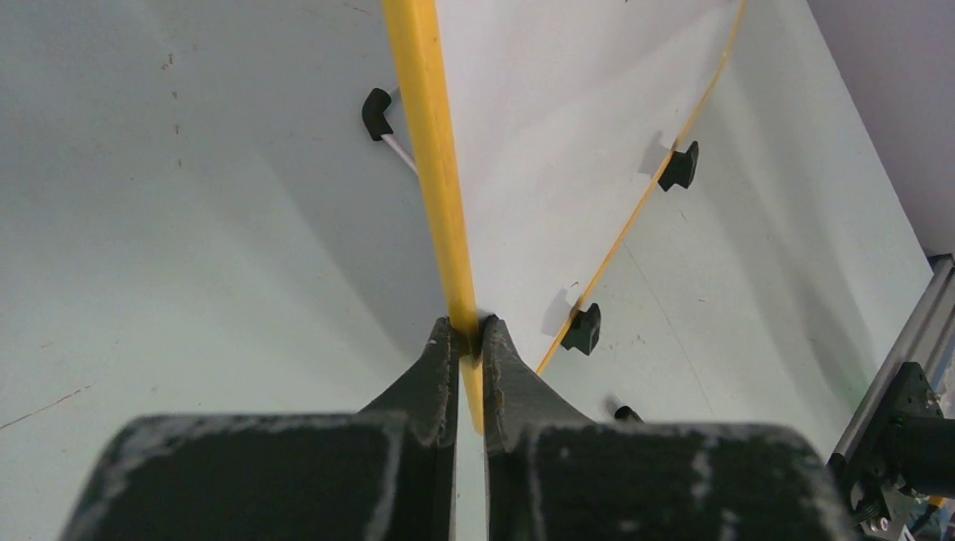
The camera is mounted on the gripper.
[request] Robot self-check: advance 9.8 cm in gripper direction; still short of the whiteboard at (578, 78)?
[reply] no
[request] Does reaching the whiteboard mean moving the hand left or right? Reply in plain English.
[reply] Relative to the end effector, the whiteboard falls on the right.
